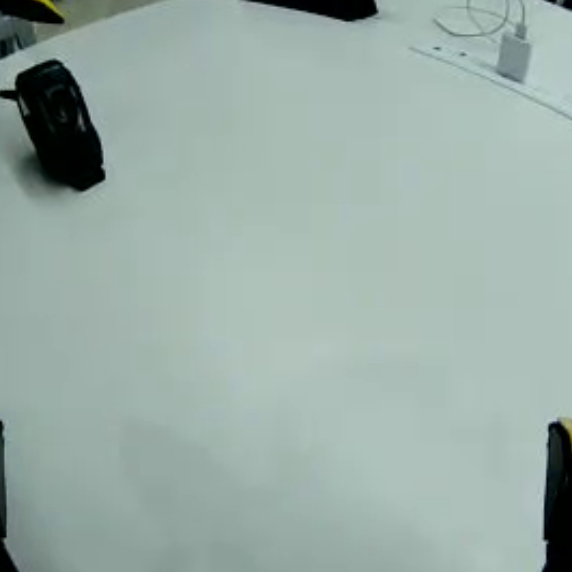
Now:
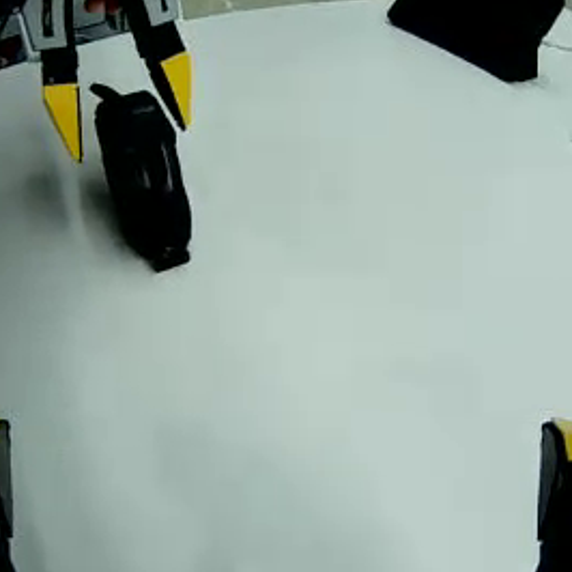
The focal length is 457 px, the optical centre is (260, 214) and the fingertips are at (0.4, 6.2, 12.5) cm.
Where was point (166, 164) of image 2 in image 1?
[77, 105]
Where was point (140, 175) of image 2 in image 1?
[58, 113]
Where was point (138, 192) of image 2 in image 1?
[59, 130]
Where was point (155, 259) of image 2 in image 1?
[76, 182]
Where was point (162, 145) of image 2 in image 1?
[71, 90]
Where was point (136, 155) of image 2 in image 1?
[53, 99]
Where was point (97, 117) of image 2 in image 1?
[20, 86]
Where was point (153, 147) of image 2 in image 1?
[65, 91]
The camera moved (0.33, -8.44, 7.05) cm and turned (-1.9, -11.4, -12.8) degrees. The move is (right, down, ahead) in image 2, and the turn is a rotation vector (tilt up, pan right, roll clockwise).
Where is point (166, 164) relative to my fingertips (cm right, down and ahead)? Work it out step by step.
Same point in image 1: (77, 105)
Lens distortion: too large to triangulate
Depth ≈ 26.3 cm
Right of the camera = (x - centre x) · depth / focal length = (166 - 260) · 26.3 / 457 = -5.4 cm
Down from the camera = (y - centre y) · depth / focal length = (164 - 214) · 26.3 / 457 = -2.9 cm
Offset = (right, down, depth) - fingertips = (-5.4, -2.9, 26.3) - (0.4, 6.2, 12.5) = (-5.8, -9.1, 13.8) cm
Would closing now pinch that exact spot? no
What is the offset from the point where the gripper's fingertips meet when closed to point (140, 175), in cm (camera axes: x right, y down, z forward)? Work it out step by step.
Same point in image 1: (58, 113)
Lens distortion: too large to triangulate
Depth ≈ 25.7 cm
Right of the camera ≈ -6.9 cm
Down from the camera ≈ -2.3 cm
Offset = (right, down, depth) - fingertips = (-6.9, -2.3, 25.7) - (0.4, 6.2, 12.5) = (-7.3, -8.5, 13.2) cm
Would closing now pinch that exact spot? no
